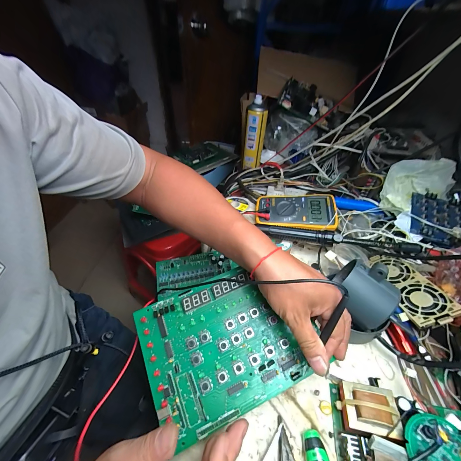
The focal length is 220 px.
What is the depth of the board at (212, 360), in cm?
28.8
